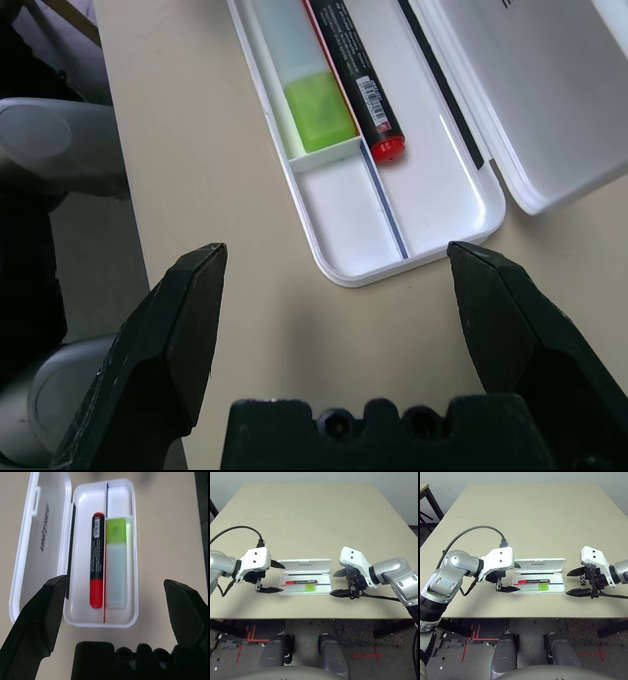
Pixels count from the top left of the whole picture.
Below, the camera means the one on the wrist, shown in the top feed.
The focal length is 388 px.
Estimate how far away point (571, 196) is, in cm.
12.8
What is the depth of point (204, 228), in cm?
19.0
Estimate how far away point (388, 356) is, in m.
0.17
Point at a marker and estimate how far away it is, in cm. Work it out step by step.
Location: (358, 70)
Endpoints: (341, 85), (374, 70)
Size in the image = √((374 − 341)² + (85 − 70)²) = 36 px
Real size ≈ 1.7 cm
Distance from the camera = focal length × real size / size in the image = 388 × 1.7 / 36 = 18.3 cm
